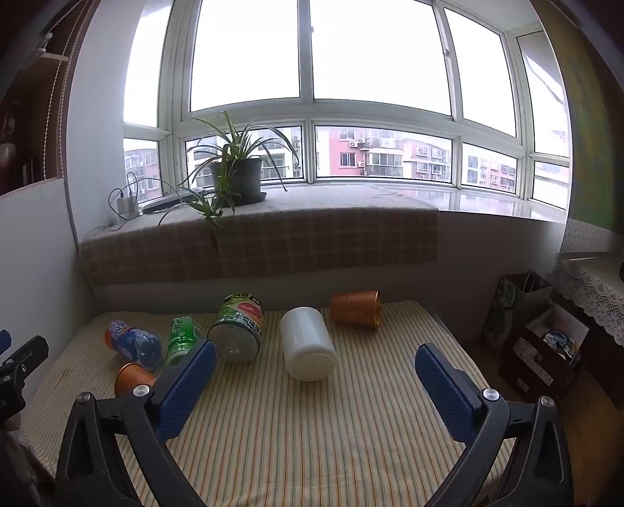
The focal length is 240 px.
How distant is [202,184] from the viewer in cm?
114.4

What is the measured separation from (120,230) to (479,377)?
82.1 centimetres

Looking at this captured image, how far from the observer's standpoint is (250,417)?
263mm

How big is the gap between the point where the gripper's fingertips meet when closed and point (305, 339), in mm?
190

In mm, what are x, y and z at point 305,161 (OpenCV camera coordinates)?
(-41, -553, 1127)

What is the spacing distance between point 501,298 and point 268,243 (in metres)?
0.704

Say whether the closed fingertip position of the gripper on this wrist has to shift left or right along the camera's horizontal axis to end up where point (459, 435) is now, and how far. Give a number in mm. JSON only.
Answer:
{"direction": "right", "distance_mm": 50}

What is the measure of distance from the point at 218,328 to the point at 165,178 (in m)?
1.096

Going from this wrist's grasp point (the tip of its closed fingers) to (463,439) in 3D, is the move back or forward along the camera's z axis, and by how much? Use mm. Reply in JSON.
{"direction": "back", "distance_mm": 74}

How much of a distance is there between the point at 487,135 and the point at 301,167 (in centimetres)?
125.8

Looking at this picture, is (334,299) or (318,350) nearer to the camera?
(318,350)

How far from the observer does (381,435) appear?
9.21 inches

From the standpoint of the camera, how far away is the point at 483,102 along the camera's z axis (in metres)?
1.003

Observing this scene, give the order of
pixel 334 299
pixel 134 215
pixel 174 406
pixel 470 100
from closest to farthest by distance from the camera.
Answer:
pixel 174 406 < pixel 334 299 < pixel 134 215 < pixel 470 100

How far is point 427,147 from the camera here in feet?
3.840

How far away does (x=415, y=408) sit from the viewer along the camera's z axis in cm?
26.3

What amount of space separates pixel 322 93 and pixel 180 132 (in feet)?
2.522

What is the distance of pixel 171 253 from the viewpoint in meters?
0.467

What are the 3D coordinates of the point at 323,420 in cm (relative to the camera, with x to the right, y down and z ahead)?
(1.1, 18.9, 26.1)

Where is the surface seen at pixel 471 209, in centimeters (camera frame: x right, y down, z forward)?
(43.5, -17.0, 54.6)

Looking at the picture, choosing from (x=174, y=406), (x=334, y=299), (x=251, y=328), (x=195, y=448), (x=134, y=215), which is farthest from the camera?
(x=134, y=215)

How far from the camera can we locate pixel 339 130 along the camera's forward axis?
1.102 metres

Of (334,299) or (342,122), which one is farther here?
(342,122)

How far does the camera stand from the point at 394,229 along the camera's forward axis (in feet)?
1.619

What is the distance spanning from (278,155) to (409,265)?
92.8 centimetres

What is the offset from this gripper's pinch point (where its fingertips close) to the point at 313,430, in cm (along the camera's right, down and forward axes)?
(-0.2, 16.0, 11.9)
